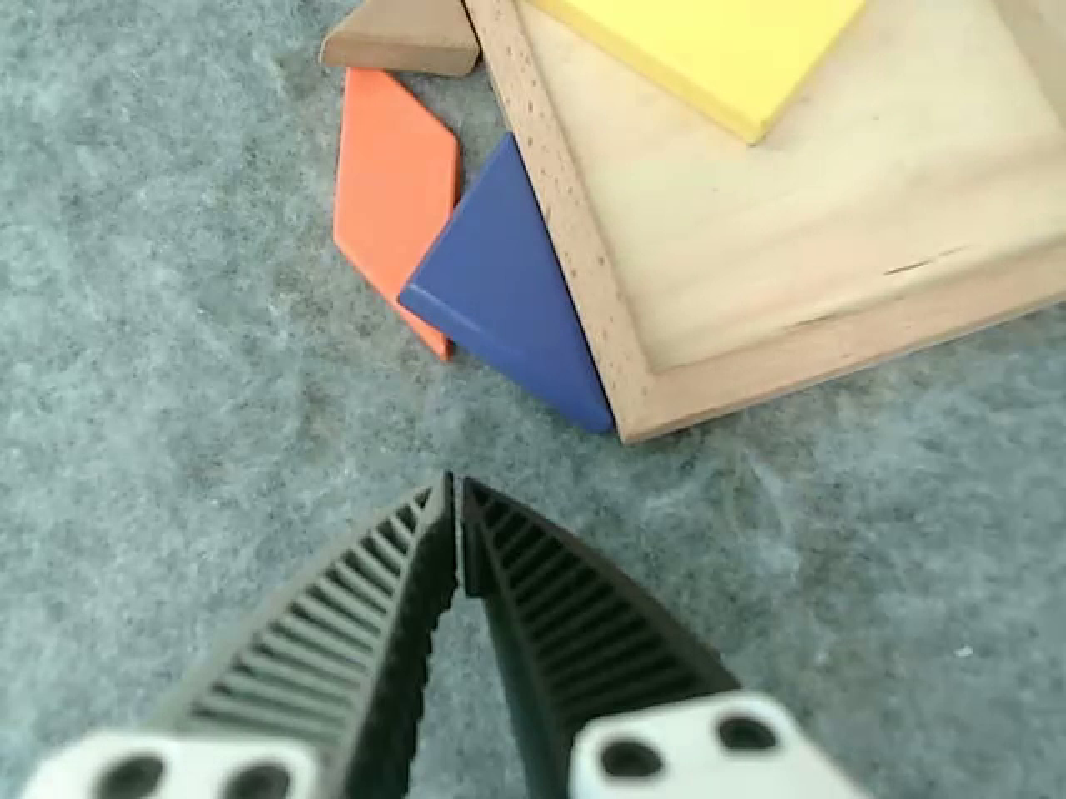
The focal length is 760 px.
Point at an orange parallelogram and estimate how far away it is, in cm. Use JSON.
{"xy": [395, 200], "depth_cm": 14.8}
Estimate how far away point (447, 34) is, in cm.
15.1
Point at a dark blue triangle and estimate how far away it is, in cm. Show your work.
Pixel: (500, 283)
Edge pixels: (435, 326), (563, 280)
Size in the image = √((563 - 435)² + (326 - 280)²) = 136 px
Physical size ≈ 2.4 cm
Depth = focal length × physical size / size in the image = 760 × 2.4 / 136 = 13.4 cm
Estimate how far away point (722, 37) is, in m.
0.142
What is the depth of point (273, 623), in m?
0.092
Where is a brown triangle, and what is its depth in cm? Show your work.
Pixel: (405, 32)
Edge pixels: (327, 38), (475, 38)
Size in the image = 475 - 327 = 148 px
Physical size ≈ 2.9 cm
Depth = focal length × physical size / size in the image = 760 × 2.9 / 148 = 14.9 cm
